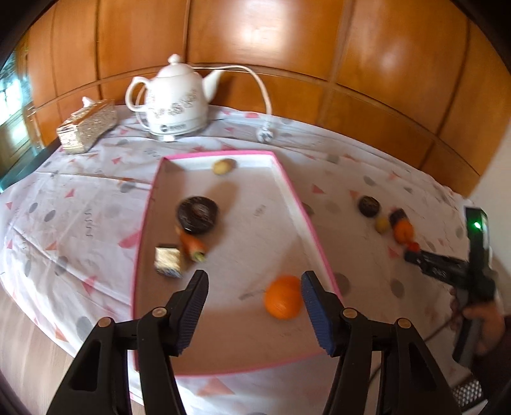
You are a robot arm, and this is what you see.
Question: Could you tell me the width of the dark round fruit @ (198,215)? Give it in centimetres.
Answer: 4.7

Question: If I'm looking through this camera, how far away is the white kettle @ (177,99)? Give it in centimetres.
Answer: 32.0

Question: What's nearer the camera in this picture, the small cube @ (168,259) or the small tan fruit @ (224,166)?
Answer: small cube

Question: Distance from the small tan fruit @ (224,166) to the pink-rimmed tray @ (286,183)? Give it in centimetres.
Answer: 10.0

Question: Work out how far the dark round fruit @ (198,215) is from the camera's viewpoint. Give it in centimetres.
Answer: 21.2

